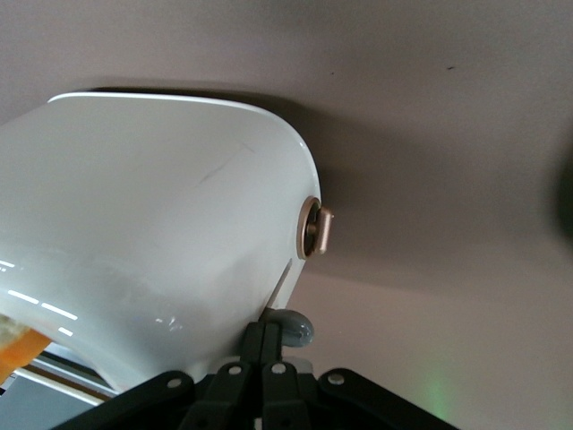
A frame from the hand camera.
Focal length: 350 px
The spot at pixel (223,370) vs the small grey toaster button at (324,231), which is nearer the lens?
(a) the spot at pixel (223,370) (b) the small grey toaster button at (324,231)
Answer: a
Tell me how far into the scene the spot at pixel (207,212) sits, measured from the camera.
(a) 26 centimetres (b) 44 centimetres (c) 15 centimetres
Answer: c
From this vantage point, how far off is the spot at pixel (428,265)?
(a) 26 centimetres (b) 12 centimetres (c) 53 centimetres (d) 109 centimetres
Answer: a
How far from the camera would you say the spot at pixel (172,269) is?
(a) 4 centimetres (b) 7 centimetres (c) 13 centimetres
Answer: c
distance camera the spot at pixel (189,160)
(a) 16 centimetres (b) 8 centimetres
Answer: a
Distance between the small grey toaster button at (324,231) and the spot at pixel (223,370) please
(a) 6 centimetres (b) 12 centimetres
Answer: b
the camera and the spot at pixel (423,171) more than 10 centimetres apart?
(a) No (b) Yes
Answer: b
Let me know the depth of the spot at pixel (346,194).
(a) 41 centimetres (b) 24 centimetres
Answer: b
